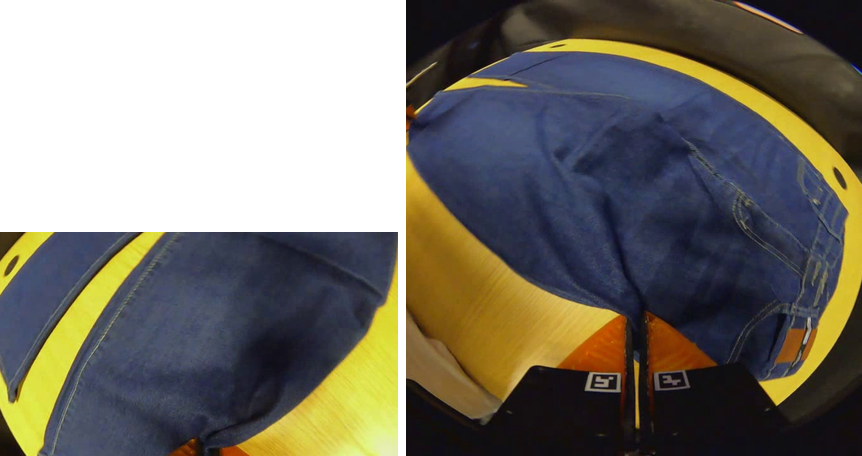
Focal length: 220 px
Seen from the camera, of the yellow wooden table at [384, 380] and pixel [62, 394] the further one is pixel [62, 394].
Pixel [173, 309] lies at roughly 15 cm from the camera.
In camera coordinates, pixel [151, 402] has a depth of 13 cm.
